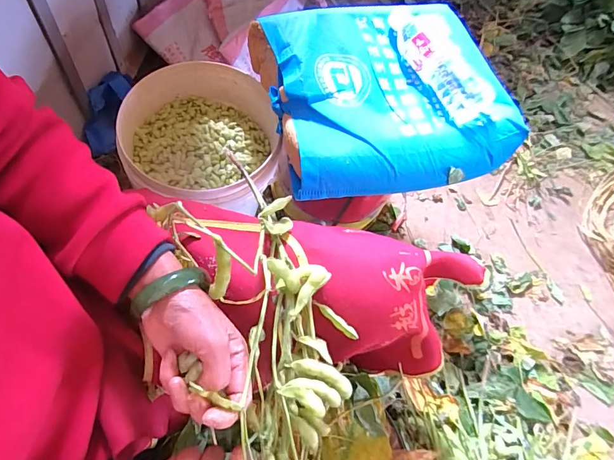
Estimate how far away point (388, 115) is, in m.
0.557
